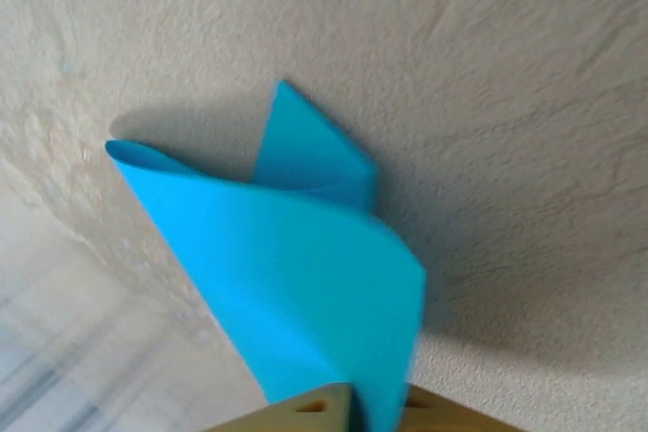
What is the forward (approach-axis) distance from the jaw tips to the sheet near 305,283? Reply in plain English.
Looking down the gripper's axis, the fingertips are behind the sheet near 305,283 by 0.008 m.
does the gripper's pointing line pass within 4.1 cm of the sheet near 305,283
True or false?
true
